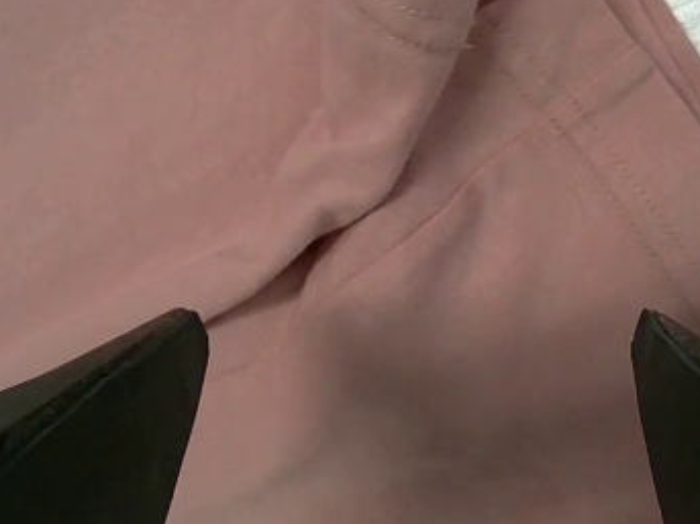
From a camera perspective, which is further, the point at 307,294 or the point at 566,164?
the point at 307,294

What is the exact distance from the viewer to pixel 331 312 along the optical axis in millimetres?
207

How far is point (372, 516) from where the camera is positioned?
0.692 ft

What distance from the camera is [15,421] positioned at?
0.096m

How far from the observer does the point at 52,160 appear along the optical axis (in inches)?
9.09

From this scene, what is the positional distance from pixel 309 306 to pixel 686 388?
0.113m

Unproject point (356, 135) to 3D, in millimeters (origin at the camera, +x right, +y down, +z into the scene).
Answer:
(2, -30, 188)

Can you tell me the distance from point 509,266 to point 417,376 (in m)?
0.037

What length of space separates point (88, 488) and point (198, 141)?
121 mm

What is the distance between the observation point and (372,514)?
21.1cm

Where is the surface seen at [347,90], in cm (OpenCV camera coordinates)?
(0.0, -3.9, 18.1)

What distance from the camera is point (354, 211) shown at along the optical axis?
0.199m

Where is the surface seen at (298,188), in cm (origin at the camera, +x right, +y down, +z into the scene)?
(-1.2, -1.9, 20.5)

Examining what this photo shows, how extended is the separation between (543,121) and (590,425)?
0.239 feet

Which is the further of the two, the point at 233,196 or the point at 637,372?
the point at 233,196

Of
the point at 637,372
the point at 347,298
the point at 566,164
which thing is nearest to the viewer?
the point at 637,372

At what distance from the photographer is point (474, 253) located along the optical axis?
191 mm

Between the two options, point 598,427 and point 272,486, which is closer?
point 598,427

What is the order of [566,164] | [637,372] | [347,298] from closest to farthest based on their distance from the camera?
1. [637,372]
2. [566,164]
3. [347,298]

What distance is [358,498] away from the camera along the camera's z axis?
0.212 meters

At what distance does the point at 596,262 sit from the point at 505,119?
4.0 centimetres

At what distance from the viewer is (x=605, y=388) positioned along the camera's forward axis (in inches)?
7.22

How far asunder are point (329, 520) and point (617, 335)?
92mm
